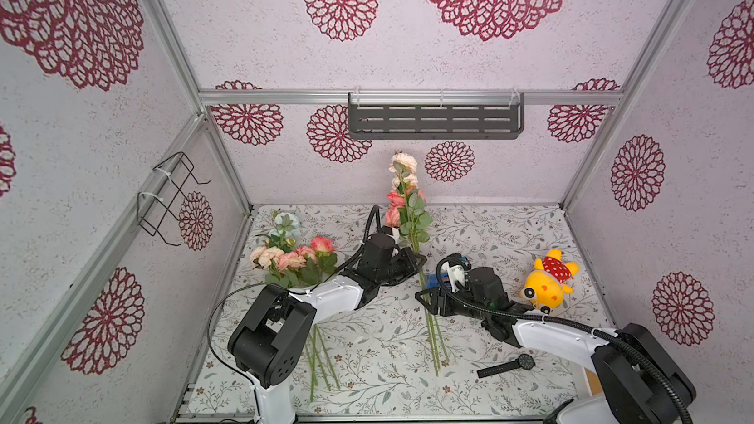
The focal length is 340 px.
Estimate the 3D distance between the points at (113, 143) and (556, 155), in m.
1.197
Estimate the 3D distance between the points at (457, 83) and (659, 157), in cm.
55.2
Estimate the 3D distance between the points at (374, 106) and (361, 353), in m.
0.677
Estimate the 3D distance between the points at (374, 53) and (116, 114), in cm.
59.2
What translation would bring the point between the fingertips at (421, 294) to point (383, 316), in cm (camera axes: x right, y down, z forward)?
-9.9, 7.7, 9.5
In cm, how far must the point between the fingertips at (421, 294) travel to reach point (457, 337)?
17.0
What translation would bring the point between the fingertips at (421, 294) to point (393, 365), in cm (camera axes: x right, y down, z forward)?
-7.2, 18.2, 0.4
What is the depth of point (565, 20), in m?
0.817
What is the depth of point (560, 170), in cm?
117.3
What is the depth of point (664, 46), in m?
0.831
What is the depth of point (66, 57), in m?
0.580
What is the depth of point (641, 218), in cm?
92.1
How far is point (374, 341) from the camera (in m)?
0.917
